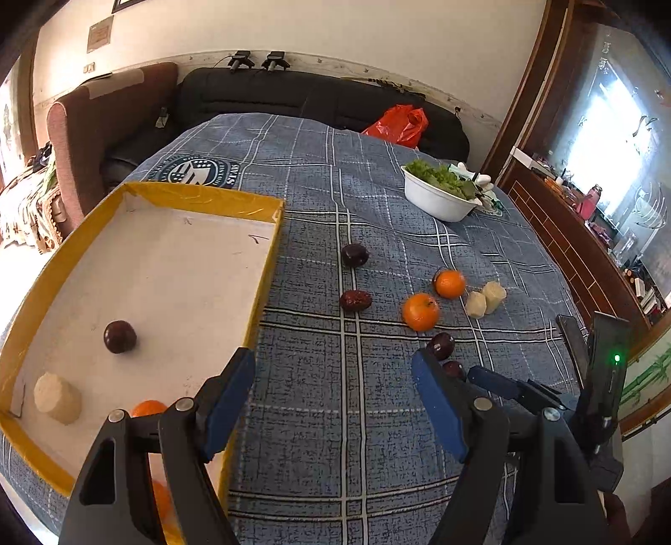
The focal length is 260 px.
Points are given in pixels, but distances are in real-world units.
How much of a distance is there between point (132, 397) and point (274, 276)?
0.175m

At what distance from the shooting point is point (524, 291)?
34.3cm

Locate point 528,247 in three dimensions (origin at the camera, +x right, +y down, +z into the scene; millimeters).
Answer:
(412, -58, 440)

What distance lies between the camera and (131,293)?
18.9cm

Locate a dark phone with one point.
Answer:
(573, 344)

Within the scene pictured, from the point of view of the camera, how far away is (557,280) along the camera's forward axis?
378mm

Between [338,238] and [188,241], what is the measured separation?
175 millimetres

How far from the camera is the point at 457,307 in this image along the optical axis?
28.2 cm

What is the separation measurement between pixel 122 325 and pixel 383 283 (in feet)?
0.844

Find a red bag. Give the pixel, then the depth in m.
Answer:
[399,125], 0.980 m

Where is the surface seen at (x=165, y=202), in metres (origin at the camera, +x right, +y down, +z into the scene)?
(-0.212, -0.090, 0.265)

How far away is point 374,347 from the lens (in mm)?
222

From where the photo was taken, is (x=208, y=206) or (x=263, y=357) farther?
(x=208, y=206)

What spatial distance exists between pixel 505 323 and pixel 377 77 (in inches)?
65.23

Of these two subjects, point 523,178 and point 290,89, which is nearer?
point 523,178

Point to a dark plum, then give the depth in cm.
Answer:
(119, 336), 14.2 cm

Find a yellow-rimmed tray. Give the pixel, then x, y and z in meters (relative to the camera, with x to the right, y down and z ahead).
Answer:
(268, 260), at (-0.054, -0.010, 0.207)

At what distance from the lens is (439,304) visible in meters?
0.279

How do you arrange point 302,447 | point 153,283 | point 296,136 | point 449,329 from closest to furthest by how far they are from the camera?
point 302,447 < point 153,283 < point 449,329 < point 296,136

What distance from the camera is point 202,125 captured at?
0.485 metres

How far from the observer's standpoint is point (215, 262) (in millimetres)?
242
